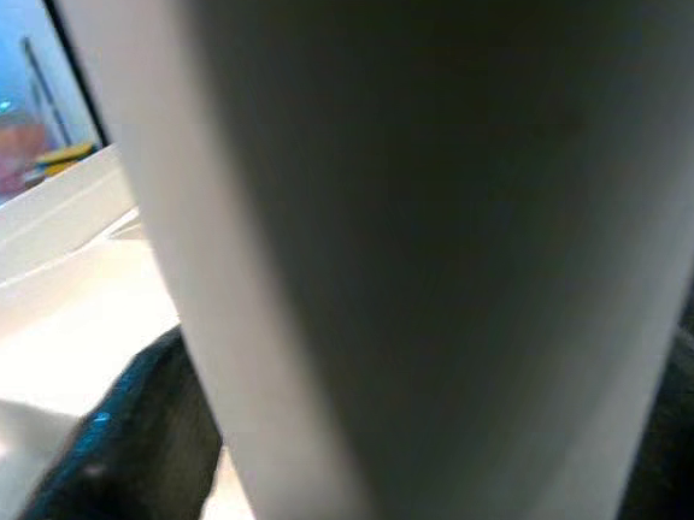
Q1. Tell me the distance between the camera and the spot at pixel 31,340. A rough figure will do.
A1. 256 mm.

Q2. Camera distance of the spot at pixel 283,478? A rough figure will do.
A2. 60 mm.

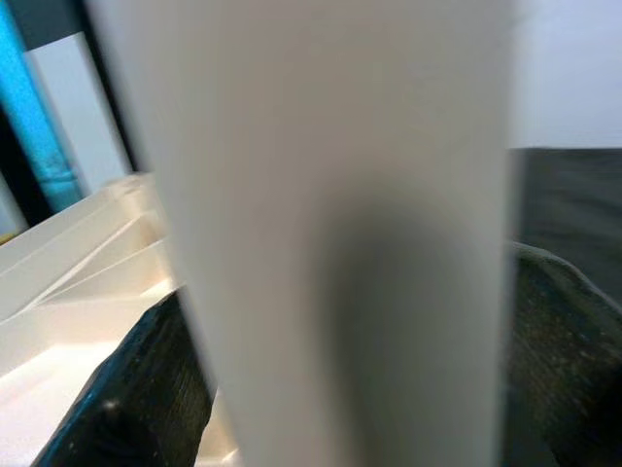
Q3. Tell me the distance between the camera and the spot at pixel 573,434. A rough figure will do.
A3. 59 mm.

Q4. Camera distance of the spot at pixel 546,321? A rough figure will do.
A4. 64 mm.

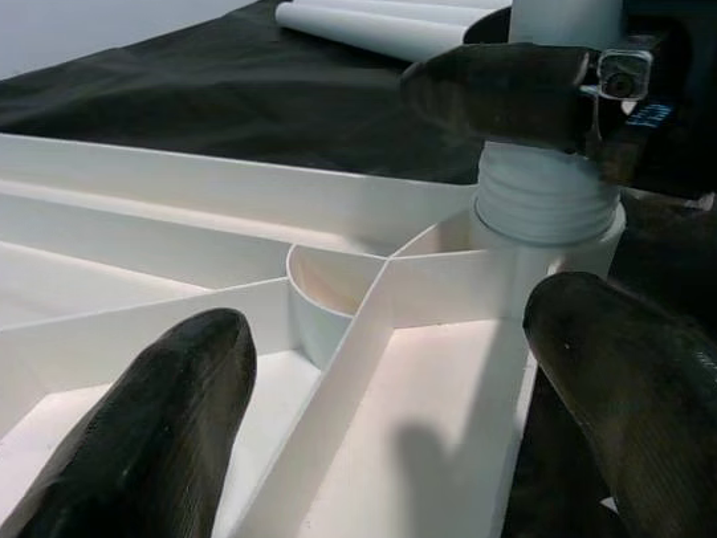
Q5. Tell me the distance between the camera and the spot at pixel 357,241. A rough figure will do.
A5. 244 mm.

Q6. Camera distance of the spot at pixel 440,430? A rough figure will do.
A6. 163 mm.

